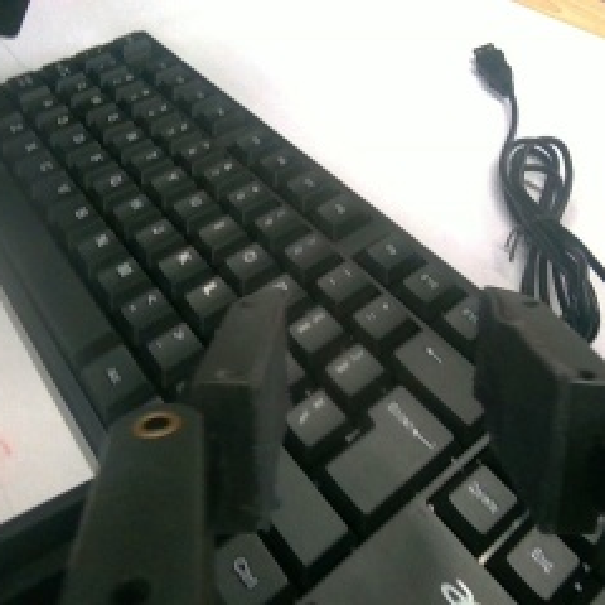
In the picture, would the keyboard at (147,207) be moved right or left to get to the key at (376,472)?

right

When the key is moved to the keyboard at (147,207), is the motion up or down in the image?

up

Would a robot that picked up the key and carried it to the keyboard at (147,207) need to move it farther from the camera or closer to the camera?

farther

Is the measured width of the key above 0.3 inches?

yes

